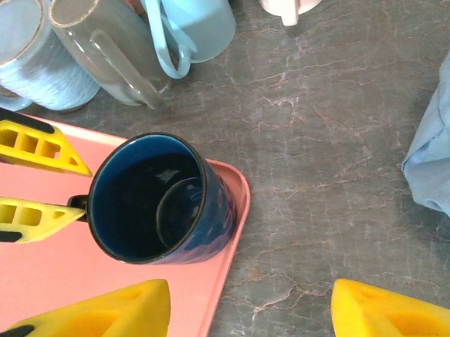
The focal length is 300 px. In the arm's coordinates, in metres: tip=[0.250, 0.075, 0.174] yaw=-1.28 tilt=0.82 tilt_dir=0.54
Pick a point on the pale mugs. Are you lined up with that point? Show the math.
Pale mugs: pixel (93, 28)
Spot straight below the gripper: (303, 288)
Offset right in the picture ≈ -0.153 m
Offset up in the picture ≈ 0.208 m
Picture right, in the arm's axes = (cos(yaw), sin(yaw)) = (cos(-1.28), sin(-1.28)) = (0.287, -0.958)
Picture up, in the arm's axes = (-sin(yaw), cos(yaw)) = (0.958, 0.287)
Move = offset right * picture right + offset up * picture up = -0.153 * (0.287, -0.958) + 0.208 * (0.958, 0.287) = (0.155, 0.206) m
New position = tip + move = (0.250, 0.075) + (0.155, 0.206) = (0.405, 0.281) m
Distance to move = sqrt(0.155^2 + 0.206^2) = 0.258 m
Lined up (within 0.02 m)? 0.258 >= 0.02, so no
